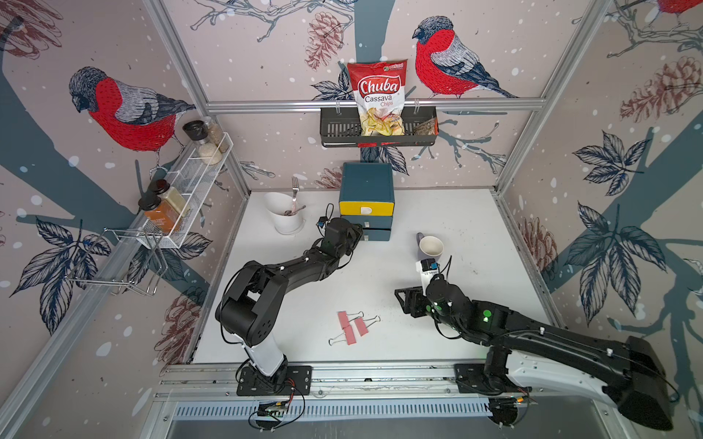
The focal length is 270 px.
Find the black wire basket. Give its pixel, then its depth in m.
(423, 131), 0.908 m
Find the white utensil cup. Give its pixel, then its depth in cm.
(292, 222), 100.1 cm
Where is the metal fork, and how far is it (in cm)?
(295, 182), 104.3 cm
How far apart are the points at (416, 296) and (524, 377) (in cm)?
28.5
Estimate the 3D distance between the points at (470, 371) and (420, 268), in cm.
34.3
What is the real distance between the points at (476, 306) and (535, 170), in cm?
72.4
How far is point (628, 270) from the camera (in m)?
0.680
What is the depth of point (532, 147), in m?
1.041
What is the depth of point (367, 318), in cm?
86.2
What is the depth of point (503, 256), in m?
1.003
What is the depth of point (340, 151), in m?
1.144
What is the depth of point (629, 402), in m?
0.418
